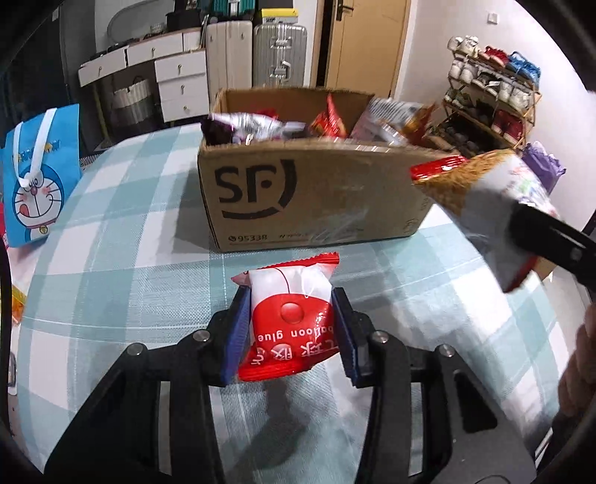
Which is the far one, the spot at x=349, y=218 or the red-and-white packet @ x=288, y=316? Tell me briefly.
The spot at x=349, y=218 is deeper.
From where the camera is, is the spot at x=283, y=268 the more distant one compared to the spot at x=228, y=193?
no
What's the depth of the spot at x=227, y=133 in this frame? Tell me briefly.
The depth is 13.1 centimeters.
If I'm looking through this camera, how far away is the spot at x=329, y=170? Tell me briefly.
It's 14.5 centimeters away.
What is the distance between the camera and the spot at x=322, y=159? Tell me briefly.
Somewhere near 13.7 centimeters.
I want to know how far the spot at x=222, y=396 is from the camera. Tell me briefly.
12.0 centimeters from the camera.
